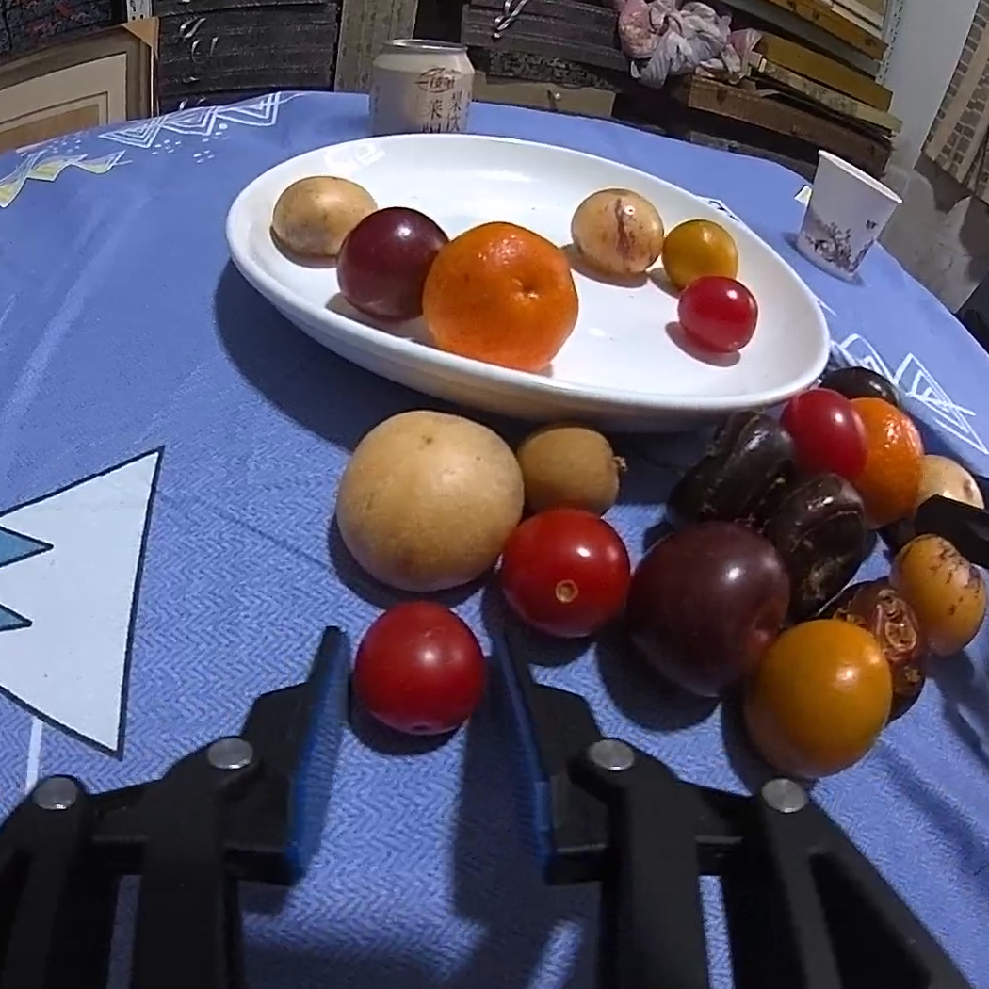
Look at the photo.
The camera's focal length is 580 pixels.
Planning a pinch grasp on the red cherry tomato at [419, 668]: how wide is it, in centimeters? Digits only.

2.6

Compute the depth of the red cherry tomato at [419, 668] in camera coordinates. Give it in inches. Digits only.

4.1

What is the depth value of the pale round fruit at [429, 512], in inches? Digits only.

4.9

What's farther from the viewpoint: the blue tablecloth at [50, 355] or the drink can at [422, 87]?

drink can

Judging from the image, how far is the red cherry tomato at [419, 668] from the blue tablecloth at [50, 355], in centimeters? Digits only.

19.1

